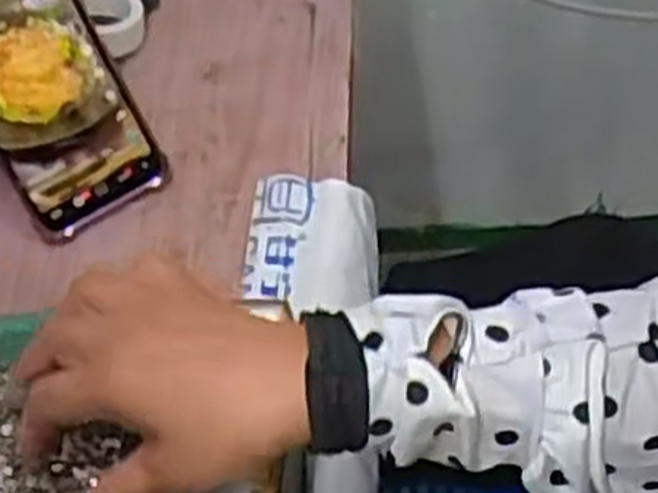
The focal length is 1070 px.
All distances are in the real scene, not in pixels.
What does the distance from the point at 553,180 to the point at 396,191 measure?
8.06 inches

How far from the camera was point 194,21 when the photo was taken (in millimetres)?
713

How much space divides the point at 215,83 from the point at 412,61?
1.736 feet

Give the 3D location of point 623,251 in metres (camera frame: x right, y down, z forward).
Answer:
(0.409, 0.007, 1.462)

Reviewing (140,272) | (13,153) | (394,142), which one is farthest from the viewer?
(394,142)

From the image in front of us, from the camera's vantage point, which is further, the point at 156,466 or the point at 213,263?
the point at 213,263

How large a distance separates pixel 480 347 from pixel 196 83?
1.099 feet

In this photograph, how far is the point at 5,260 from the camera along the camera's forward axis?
61.2cm

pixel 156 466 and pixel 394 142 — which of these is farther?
pixel 394 142

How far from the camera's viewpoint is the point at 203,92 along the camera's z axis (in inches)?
26.12

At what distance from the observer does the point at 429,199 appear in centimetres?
138.6

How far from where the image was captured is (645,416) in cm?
39.7

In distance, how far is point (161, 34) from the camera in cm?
70.4

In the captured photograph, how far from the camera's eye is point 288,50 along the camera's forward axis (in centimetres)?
67.9

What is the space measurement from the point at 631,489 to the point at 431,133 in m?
0.875

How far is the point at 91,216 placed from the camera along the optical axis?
0.607 m

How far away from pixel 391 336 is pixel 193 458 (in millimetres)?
84

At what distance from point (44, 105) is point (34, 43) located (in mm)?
32

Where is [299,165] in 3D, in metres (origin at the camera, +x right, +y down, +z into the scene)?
(-0.016, -0.046, 0.622)

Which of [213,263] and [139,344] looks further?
[213,263]

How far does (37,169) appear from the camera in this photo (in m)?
0.589

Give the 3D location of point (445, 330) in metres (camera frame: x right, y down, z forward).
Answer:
(0.044, 0.031, 0.396)

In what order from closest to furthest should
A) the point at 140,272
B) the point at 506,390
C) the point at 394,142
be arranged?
the point at 506,390, the point at 140,272, the point at 394,142
